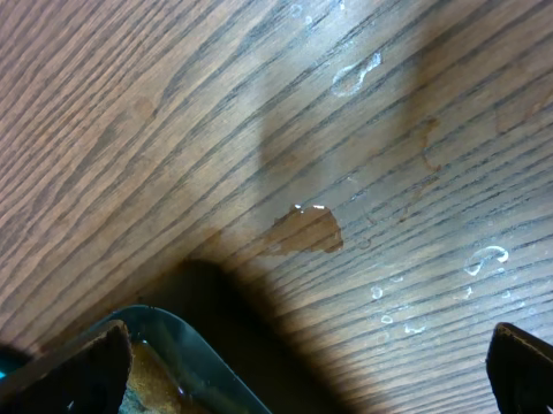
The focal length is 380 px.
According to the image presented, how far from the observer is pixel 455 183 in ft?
0.457

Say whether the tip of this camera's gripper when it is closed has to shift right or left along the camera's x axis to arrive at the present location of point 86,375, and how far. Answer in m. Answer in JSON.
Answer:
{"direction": "left", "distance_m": 0.047}

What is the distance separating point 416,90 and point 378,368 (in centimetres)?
14.0

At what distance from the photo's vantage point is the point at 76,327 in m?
0.244

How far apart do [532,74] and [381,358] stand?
14.4 cm

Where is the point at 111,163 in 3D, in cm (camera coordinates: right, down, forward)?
(-7.7, -2.0, 18.1)

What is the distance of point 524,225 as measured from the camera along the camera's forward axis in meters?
0.138

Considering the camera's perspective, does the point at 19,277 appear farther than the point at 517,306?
Yes

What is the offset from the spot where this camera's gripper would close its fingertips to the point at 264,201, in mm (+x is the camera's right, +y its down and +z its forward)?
(-13, -37, 72)

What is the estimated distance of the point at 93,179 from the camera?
188mm

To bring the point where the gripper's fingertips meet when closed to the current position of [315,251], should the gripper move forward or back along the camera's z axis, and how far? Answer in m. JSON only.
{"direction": "forward", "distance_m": 0.076}

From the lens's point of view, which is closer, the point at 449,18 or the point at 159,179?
the point at 449,18

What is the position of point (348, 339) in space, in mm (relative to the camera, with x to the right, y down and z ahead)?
(37, 68, 188)

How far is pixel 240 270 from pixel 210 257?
0.054 ft

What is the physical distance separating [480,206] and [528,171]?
0.021 m

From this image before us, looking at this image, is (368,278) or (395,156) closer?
(395,156)

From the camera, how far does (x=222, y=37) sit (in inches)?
5.56

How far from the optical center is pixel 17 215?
0.702ft

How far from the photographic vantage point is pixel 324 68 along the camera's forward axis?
13.5cm

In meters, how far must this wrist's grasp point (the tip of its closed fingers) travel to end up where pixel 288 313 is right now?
0.099

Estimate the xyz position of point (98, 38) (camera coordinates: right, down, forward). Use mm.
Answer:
(-71, -68, 156)

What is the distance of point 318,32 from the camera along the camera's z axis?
131mm

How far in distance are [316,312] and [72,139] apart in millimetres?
142

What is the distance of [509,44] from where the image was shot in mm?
115

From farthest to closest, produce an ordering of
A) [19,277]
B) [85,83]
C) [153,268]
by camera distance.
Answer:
[19,277] → [153,268] → [85,83]

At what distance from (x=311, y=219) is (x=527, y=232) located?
87mm

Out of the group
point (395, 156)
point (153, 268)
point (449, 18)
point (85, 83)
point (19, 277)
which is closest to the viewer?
point (449, 18)
